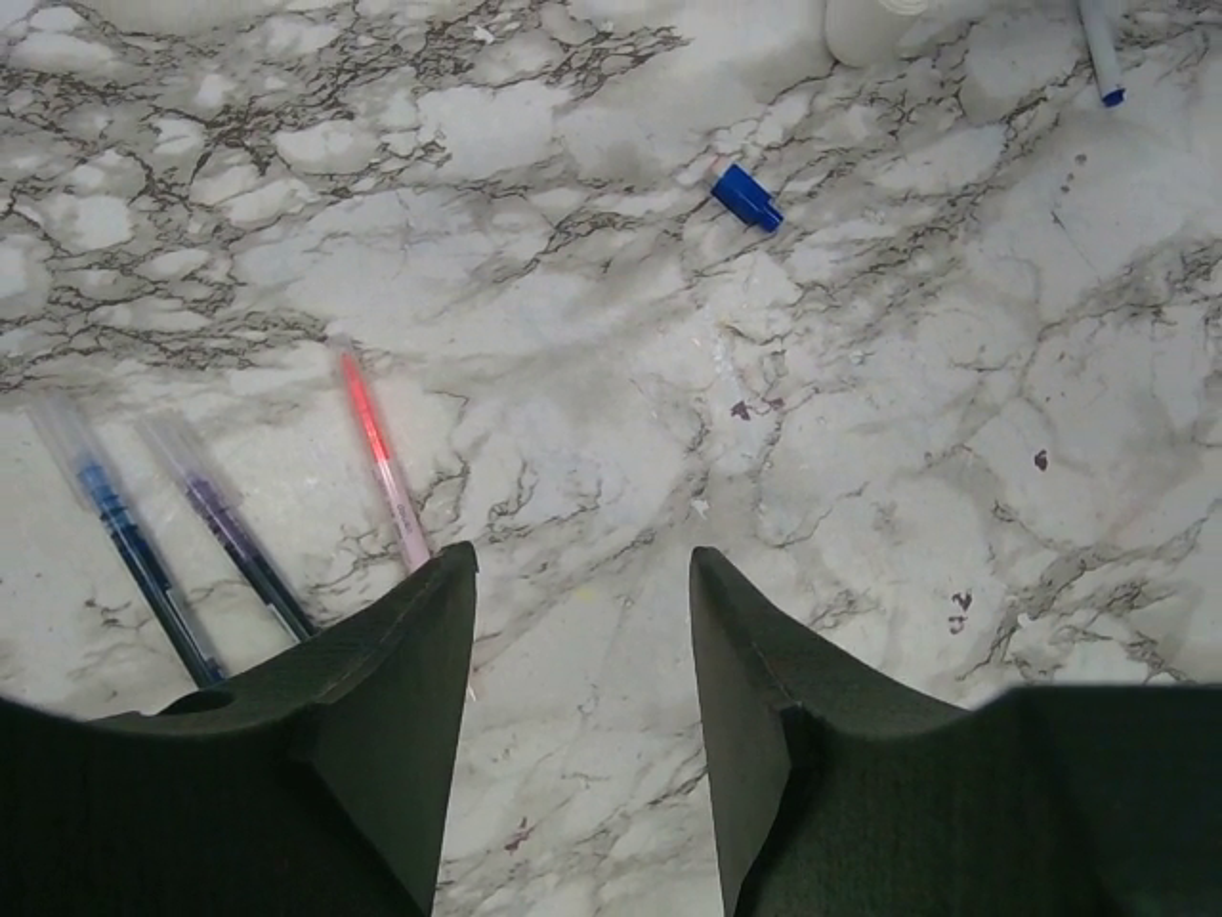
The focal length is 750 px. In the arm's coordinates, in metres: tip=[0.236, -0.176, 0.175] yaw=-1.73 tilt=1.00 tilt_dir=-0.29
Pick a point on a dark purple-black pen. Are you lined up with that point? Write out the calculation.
Dark purple-black pen: at (233, 532)
Going straight down, the gripper lands at: (526, 559)
Offset right in the picture ≈ -0.111 m
Offset up in the picture ≈ 0.012 m
Picture right, in the arm's axes = (cos(yaw), sin(yaw)) = (cos(-1.73), sin(-1.73)) = (-0.159, -0.987)
Picture up, in the arm's axes = (-sin(yaw), cos(yaw)) = (0.987, -0.159)
Move = offset right * picture right + offset up * picture up = -0.111 * (-0.159, -0.987) + 0.012 * (0.987, -0.159) = (0.029, 0.108) m
New position = tip + move = (0.236, -0.176) + (0.029, 0.108) = (0.265, -0.068) m
Distance to move = sqrt(0.029^2 + 0.108^2) = 0.112 m
Lined up (within 0.02 m)? 0.112 >= 0.02, so no
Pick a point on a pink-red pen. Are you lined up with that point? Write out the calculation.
Pink-red pen: at (382, 459)
Going straight down, the gripper lands at: (526, 559)
Offset right in the picture ≈ -0.057 m
Offset up in the picture ≈ 0.040 m
Picture right, in the arm's axes = (cos(yaw), sin(yaw)) = (cos(-1.73), sin(-1.73)) = (-0.159, -0.987)
Picture up, in the arm's axes = (-sin(yaw), cos(yaw)) = (0.987, -0.159)
Move = offset right * picture right + offset up * picture up = -0.057 * (-0.159, -0.987) + 0.040 * (0.987, -0.159) = (0.049, 0.050) m
New position = tip + move = (0.236, -0.176) + (0.049, 0.050) = (0.285, -0.126) m
Distance to move = sqrt(0.049^2 + 0.050^2) = 0.070 m
Lined up (within 0.02 m)? 0.070 >= 0.02, so no
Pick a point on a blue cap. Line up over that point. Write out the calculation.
Blue cap: at (747, 195)
Going straight down, the gripper lands at: (526, 559)
Offset right in the picture ≈ 0.093 m
Offset up in the picture ≈ 0.158 m
Picture right, in the arm's axes = (cos(yaw), sin(yaw)) = (cos(-1.73), sin(-1.73)) = (-0.159, -0.987)
Picture up, in the arm's axes = (-sin(yaw), cos(yaw)) = (0.987, -0.159)
Move = offset right * picture right + offset up * picture up = 0.093 * (-0.159, -0.987) + 0.158 * (0.987, -0.159) = (0.141, -0.117) m
New position = tip + move = (0.236, -0.176) + (0.141, -0.117) = (0.377, -0.293) m
Distance to move = sqrt(0.141^2 + (-0.117)^2) = 0.183 m
Already lined up (within 0.02 m)? 0.183 >= 0.02, so no
